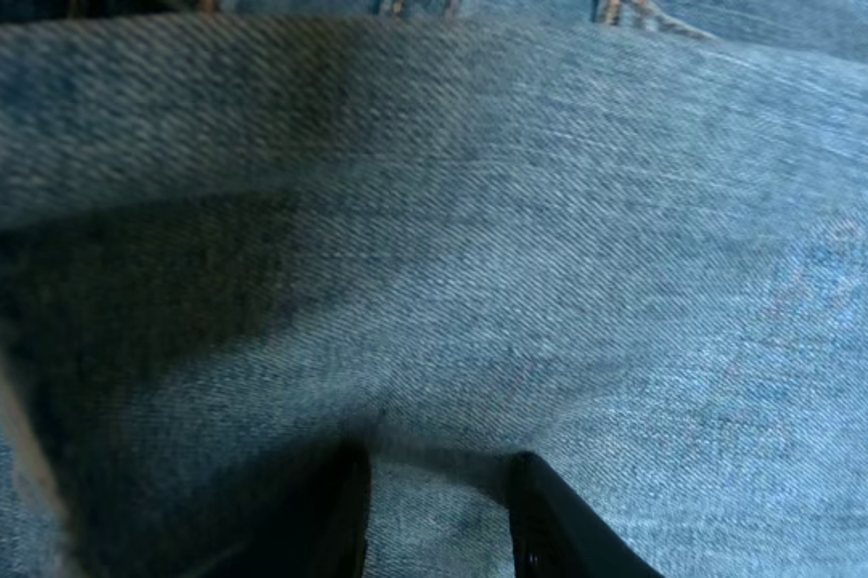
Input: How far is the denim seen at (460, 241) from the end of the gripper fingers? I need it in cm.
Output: 4.3 cm
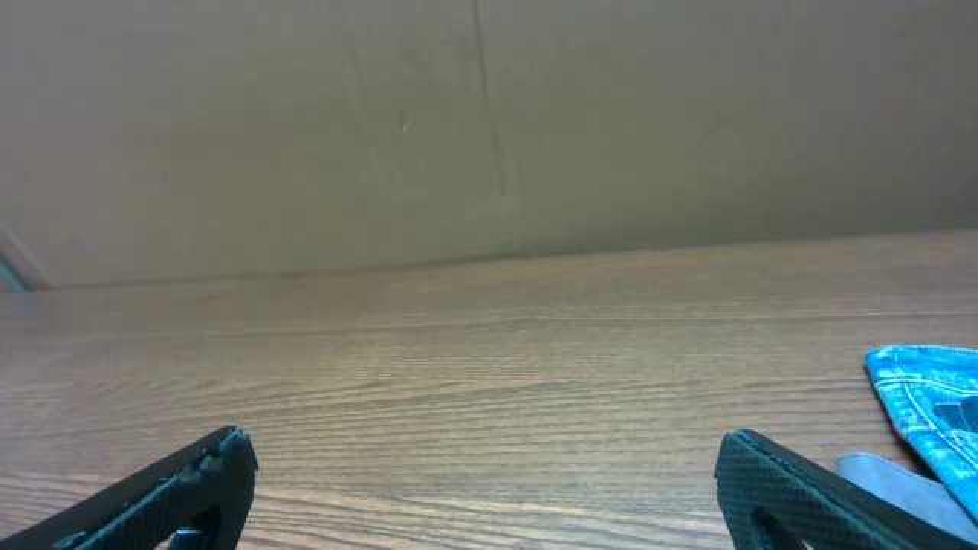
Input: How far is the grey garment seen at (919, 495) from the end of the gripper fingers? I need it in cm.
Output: 26.2 cm
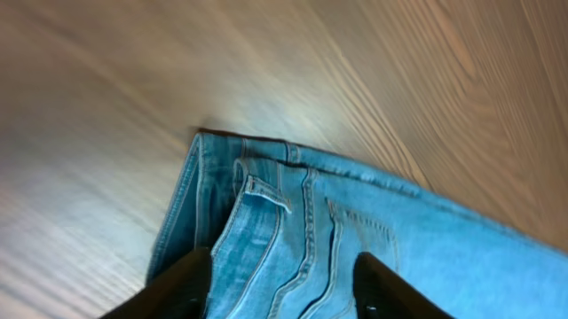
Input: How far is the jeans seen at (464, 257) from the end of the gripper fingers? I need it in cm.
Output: 40.3 cm
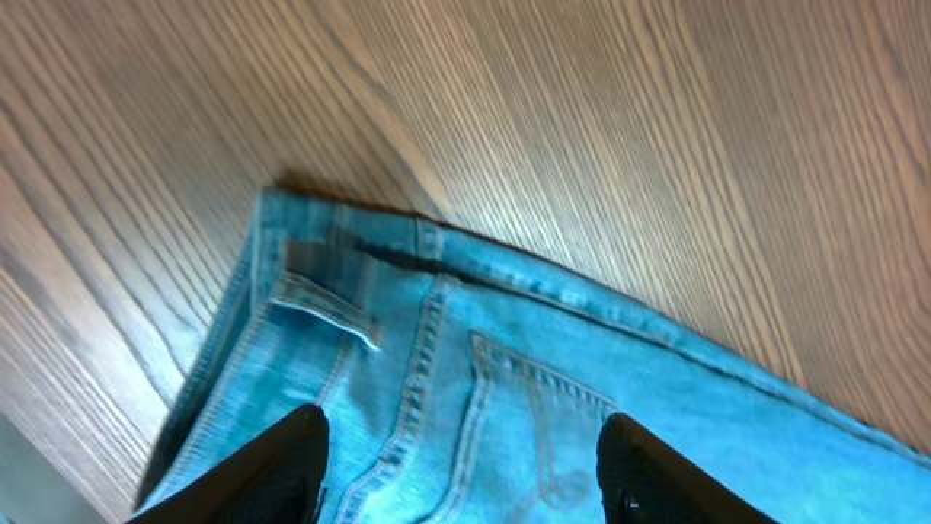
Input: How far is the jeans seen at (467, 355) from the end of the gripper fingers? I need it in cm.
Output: 18.6 cm
